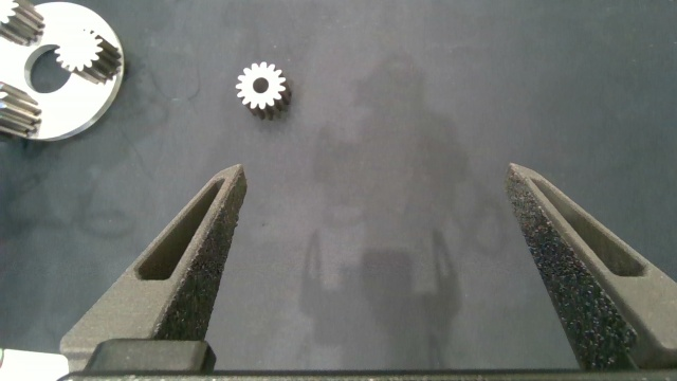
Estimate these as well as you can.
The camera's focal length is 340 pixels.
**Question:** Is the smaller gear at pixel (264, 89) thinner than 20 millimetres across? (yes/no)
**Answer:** No

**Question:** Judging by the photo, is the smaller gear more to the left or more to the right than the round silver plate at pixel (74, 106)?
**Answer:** Right

